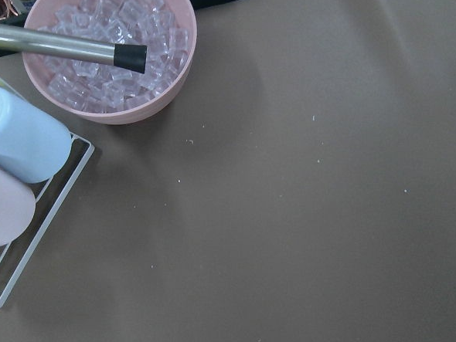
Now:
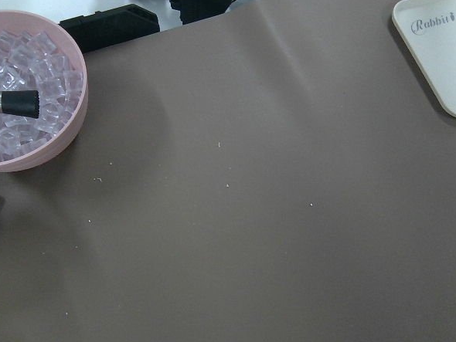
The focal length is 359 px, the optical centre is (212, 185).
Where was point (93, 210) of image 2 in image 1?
[183, 170]
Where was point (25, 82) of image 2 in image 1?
[132, 37]
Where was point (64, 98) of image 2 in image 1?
[167, 56]
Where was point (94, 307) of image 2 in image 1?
[178, 263]
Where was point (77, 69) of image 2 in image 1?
[182, 27]
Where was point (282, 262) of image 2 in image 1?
[368, 245]
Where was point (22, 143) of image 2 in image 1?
[125, 97]
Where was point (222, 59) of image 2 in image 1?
[325, 28]
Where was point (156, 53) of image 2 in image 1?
[257, 17]
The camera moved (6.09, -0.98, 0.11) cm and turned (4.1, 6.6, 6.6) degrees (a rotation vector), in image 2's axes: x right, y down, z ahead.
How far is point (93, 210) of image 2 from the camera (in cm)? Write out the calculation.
Match in image 1: (183, 170)
Lens distortion: small
With the camera's turn undone = (183, 170) rotated by (-4.1, -6.6, -6.6) degrees = (141, 202)
Disparity in x = 141 - 93 = 48 px
Pixels from centre = 141 - 212 = -71 px
Depth = (focal length * move right - pixels from centre * move ahead) / disparity = (359 * 6.09 - (-71) * 0.11) / 48 = (2186.31 - (-7.81)) / 48 = 2194.12 / 48 = 45.7 cm
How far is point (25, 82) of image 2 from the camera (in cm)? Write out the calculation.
Match in image 1: (132, 37)
Lens distortion: small
With the camera's turn undone = (132, 37) rotated by (-4.1, -6.6, -6.6) degrees = (75, 74)
Disparity in x = 75 - 25 = 50 px
Pixels from centre = 75 - 212 = -137 px
Depth = (focal length * move right - pixels from centre * move ahead) / disparity = (359 * 6.09 - (-137) * 0.11) / 50 = (2186.31 - (-15.07)) / 50 = 2201.38 / 50 = 44.0 cm
